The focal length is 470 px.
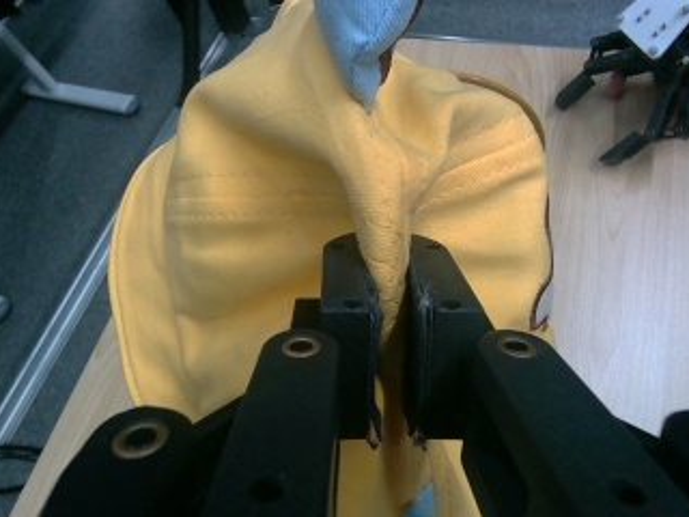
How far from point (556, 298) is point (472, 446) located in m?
0.388

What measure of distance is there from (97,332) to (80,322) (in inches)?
2.65

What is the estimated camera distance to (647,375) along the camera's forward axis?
38.5 cm

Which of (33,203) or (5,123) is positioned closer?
(33,203)

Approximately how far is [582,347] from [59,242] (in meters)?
1.411

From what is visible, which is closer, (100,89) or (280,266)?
(280,266)

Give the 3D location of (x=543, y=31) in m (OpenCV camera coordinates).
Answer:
(0.600, -0.685, 1.409)

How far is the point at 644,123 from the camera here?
48.7cm

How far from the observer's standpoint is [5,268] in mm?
1341

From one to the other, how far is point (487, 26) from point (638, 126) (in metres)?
1.143

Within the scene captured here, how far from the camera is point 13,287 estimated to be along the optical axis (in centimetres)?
130.5

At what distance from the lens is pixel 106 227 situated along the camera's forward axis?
1.342 m

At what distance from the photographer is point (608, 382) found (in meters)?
0.388

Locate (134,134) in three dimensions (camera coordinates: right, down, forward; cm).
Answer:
(-67.4, -39.8, 148.5)

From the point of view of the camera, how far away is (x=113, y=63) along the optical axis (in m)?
1.663

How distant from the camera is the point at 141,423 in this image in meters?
0.059

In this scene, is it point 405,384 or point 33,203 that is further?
point 33,203
